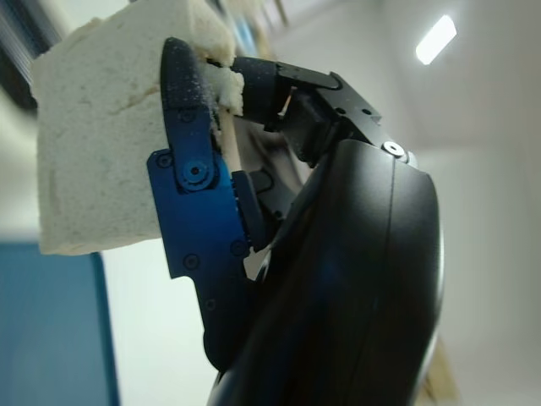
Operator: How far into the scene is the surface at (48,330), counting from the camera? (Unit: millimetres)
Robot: Depth: 271 millimetres.
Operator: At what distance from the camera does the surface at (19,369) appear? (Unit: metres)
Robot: Close to 0.237 metres.
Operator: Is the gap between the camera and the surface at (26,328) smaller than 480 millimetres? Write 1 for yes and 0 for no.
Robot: 1
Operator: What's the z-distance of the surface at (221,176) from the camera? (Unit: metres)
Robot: It's 0.074 metres away.
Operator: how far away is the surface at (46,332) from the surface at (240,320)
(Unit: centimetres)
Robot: approx 32.4 centimetres
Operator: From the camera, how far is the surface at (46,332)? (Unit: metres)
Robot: The camera is 0.269 metres from the surface at (46,332).
